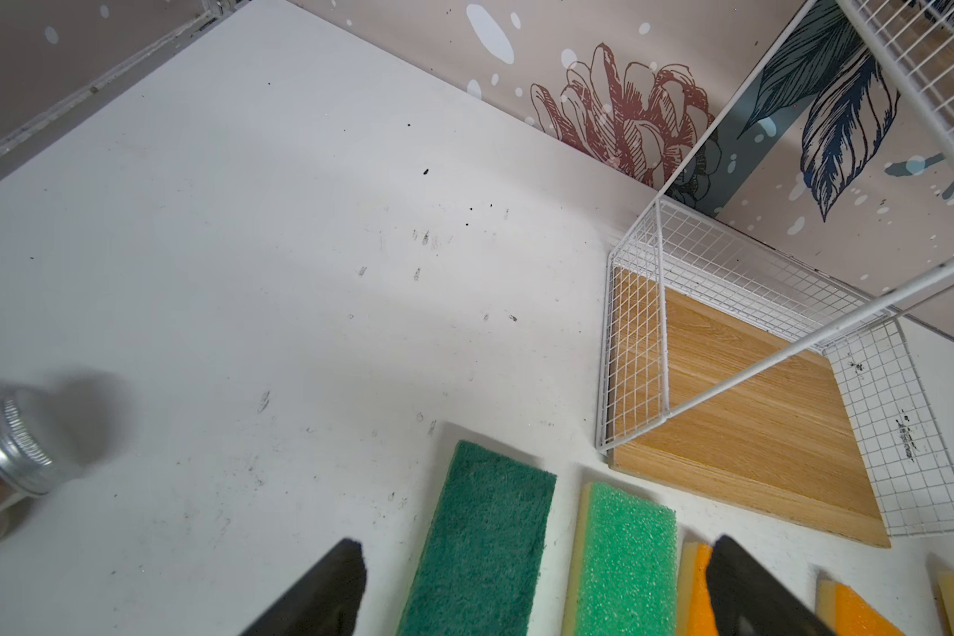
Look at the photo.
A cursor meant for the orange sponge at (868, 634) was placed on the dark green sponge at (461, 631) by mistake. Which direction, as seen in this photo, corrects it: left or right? right
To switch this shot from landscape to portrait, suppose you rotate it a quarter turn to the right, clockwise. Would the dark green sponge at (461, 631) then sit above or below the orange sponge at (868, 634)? above
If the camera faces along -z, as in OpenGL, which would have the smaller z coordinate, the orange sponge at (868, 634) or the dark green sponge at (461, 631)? the orange sponge
